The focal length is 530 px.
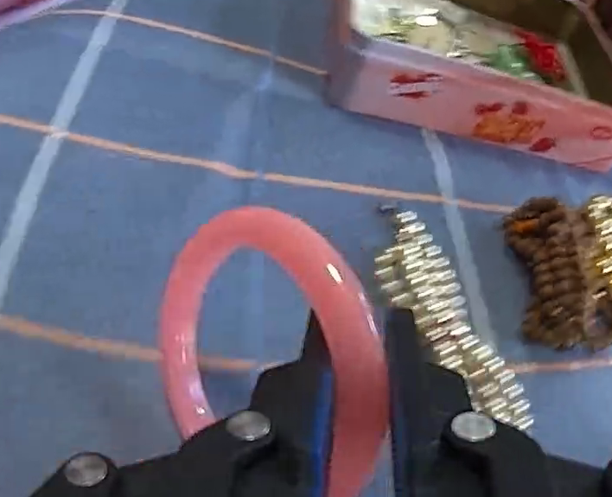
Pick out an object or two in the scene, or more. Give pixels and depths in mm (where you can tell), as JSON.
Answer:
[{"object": "pink bangle", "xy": [193, 291]}, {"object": "blue checked cloth", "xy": [73, 138], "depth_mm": 204}, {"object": "pink tin", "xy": [462, 112], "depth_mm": 271}, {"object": "silver bead string", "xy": [444, 311]}, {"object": "brown bead string", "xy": [552, 285]}]

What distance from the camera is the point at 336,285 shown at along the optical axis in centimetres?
10.8

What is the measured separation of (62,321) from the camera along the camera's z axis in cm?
16.0

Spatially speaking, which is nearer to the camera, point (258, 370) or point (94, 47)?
point (258, 370)

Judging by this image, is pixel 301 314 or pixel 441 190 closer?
pixel 301 314

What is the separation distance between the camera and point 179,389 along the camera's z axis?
144 millimetres

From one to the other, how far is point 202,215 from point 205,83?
82 millimetres

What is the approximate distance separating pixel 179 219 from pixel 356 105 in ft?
0.393

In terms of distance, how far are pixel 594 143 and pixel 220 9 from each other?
0.791 feet

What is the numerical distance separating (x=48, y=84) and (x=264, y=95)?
10.8 cm

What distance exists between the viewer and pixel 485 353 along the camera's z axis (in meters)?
0.195

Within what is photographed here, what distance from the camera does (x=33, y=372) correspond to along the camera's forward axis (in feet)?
0.478

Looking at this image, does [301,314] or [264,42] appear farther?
[264,42]

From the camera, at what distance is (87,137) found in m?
0.207

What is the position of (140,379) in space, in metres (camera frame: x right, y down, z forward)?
(-0.052, 0.042, 0.158)

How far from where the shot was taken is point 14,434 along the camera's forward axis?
0.132m

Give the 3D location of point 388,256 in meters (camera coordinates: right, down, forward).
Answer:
(0.034, 0.003, 0.216)

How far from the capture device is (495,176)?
269 millimetres
